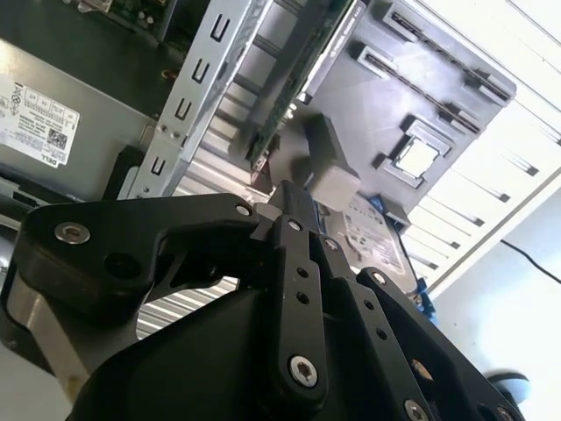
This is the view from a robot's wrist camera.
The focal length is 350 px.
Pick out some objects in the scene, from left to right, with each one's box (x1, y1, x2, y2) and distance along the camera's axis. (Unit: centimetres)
- open metal computer case: [0, 0, 516, 228], 20.0 cm
- green circuit board: [248, 0, 352, 169], 26.1 cm

